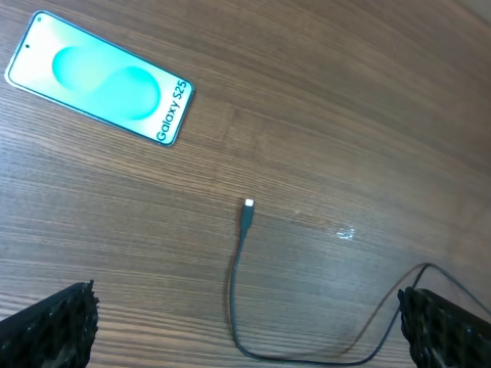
The phone at (68, 65): still ahead of the fingertips after they advance 0.1 m in the direction they face?
Options: Yes | No
Yes
to point at the phone at (68, 65) how must the gripper move in left right and up down
Options: left by 0.17 m / down by 0.04 m | left by 0.17 m / up by 0.04 m | right by 0.17 m / down by 0.04 m | right by 0.17 m / up by 0.04 m
left by 0.17 m / up by 0.04 m
